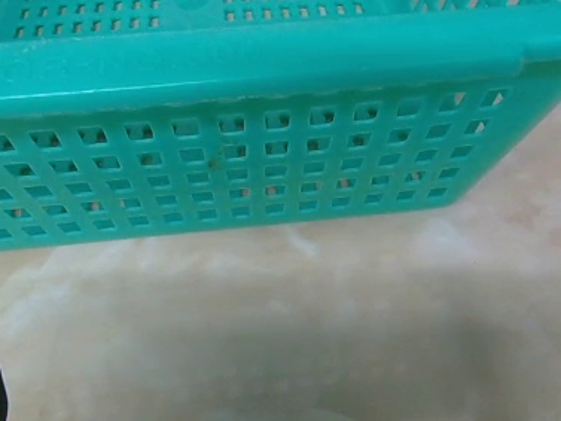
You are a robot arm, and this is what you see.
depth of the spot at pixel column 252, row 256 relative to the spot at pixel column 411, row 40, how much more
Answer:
9.7 cm.
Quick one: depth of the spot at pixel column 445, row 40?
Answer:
10.3 cm.
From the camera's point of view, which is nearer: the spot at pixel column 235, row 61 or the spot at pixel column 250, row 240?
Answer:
The spot at pixel column 235, row 61.
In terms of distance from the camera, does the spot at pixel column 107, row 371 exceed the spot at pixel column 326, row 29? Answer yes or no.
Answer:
Yes.
